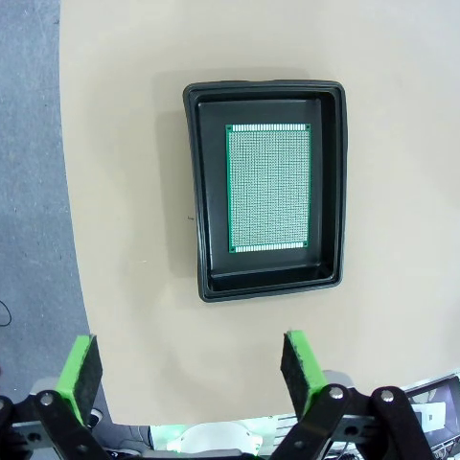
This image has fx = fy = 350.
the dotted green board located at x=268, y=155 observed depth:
30.3 cm
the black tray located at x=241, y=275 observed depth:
33.3 cm
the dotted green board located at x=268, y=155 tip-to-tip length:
11.9 cm
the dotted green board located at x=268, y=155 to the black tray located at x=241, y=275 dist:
11.7 cm
